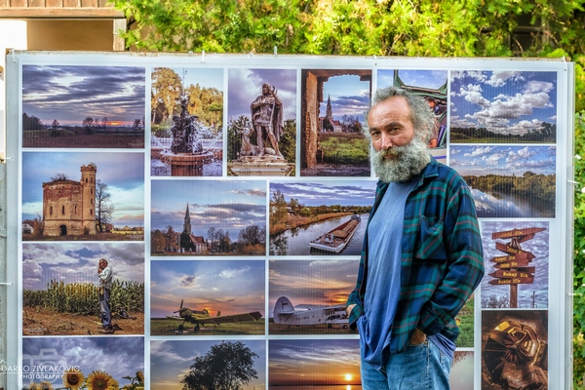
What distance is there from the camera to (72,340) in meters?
4.05

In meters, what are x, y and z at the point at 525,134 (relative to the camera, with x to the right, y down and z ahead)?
(1.47, -0.38, 4.17)

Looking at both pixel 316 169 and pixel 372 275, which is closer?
pixel 372 275

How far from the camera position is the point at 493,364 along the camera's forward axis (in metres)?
4.19

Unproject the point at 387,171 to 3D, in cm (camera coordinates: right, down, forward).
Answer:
(44, -11, 306)

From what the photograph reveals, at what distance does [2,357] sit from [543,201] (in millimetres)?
3483

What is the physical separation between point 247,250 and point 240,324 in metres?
0.46

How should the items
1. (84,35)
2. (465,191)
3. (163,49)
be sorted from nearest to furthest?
(465,191), (163,49), (84,35)

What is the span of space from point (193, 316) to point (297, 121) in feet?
4.48

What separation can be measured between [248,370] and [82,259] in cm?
123

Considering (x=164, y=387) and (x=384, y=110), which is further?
(x=164, y=387)

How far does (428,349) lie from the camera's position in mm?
2850

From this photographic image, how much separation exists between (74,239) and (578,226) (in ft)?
13.9

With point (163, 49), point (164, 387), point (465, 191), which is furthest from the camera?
point (163, 49)

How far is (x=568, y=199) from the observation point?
4.17m

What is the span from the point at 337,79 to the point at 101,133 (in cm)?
149

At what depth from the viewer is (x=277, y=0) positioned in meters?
6.59

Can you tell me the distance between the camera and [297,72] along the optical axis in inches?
160

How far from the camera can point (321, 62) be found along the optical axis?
4.08m

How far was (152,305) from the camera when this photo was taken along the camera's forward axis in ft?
13.3

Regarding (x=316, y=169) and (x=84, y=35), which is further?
(x=84, y=35)

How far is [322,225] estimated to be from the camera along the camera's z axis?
13.5 feet

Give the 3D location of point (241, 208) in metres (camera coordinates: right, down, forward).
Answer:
(-0.32, 0.08, 4.09)
